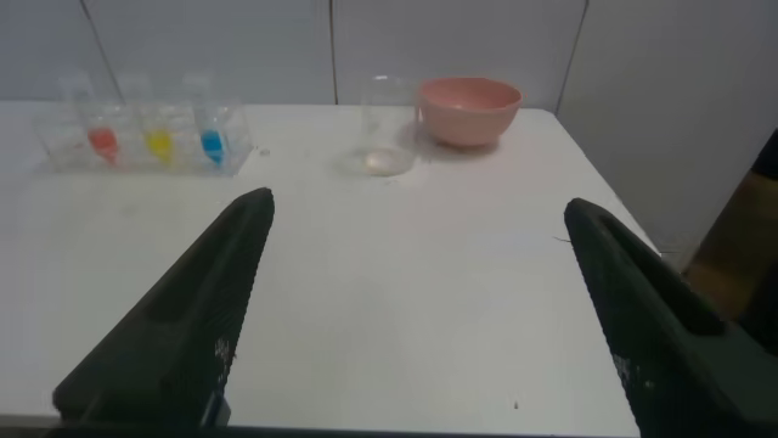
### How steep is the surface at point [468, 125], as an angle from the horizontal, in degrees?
71

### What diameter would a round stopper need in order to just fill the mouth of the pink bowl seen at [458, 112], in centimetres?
14

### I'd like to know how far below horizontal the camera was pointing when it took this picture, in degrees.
37

